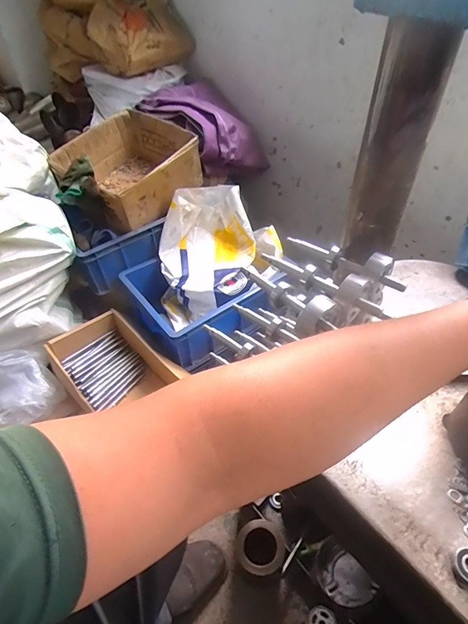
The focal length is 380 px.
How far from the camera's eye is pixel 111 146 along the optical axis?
109.1 cm

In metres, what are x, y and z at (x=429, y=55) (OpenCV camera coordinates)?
(0.164, -0.216, 0.317)

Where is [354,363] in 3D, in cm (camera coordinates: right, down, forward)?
(8.3, 3.5, 26.1)

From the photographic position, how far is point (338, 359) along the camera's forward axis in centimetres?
25.9

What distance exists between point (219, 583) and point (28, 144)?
1086 mm

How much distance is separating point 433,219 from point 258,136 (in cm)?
65.0

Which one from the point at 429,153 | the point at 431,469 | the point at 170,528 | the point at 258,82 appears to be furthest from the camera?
the point at 258,82

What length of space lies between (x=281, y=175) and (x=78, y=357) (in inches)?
35.90

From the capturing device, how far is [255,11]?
1116 millimetres

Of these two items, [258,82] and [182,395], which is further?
[258,82]

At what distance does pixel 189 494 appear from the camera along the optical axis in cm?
21.7

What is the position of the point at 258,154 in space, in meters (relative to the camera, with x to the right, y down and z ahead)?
(0.087, -0.554, 1.332)

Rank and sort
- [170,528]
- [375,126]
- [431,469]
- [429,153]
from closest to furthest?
[170,528], [375,126], [431,469], [429,153]

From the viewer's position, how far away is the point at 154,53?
124.7 centimetres

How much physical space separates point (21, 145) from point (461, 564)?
1.127 m

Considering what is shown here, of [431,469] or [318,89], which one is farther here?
[318,89]

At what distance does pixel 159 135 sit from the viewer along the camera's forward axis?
1.106 m

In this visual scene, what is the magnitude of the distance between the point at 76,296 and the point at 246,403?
108.1cm

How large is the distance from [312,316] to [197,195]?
733 mm

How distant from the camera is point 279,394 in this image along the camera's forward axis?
0.233 meters

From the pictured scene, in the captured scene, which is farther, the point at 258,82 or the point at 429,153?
the point at 258,82

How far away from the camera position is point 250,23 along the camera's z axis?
3.775 ft

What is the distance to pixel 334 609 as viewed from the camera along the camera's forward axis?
0.699 m
